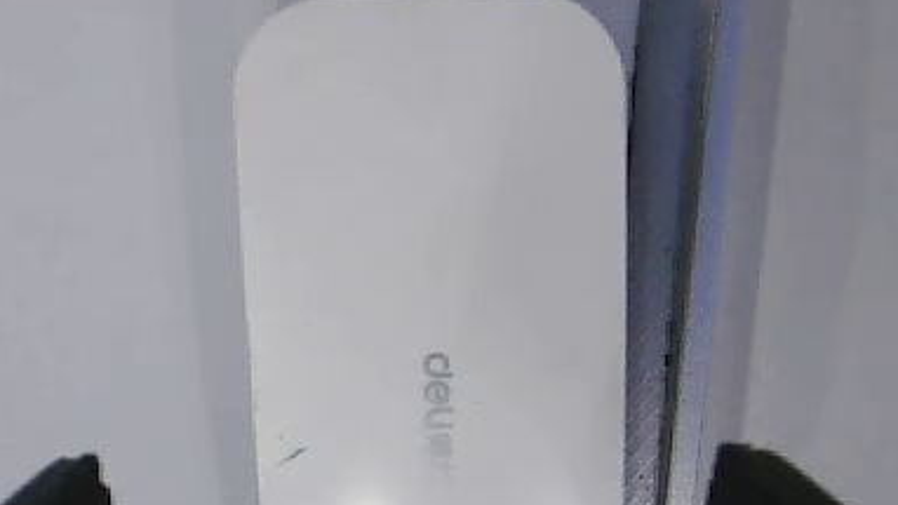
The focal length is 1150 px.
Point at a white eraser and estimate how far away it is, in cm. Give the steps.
Location: (436, 137)
Endpoints: (252, 360), (621, 360)
Size in pixels = 621 - 252 = 369 px
Actual size ~ 5.8 cm
Depth = focal length * actual size / size in pixels = 1150 * 5.8 / 369 = 18.1 cm
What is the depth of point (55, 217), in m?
0.21
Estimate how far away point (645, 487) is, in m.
0.22
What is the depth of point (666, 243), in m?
0.21
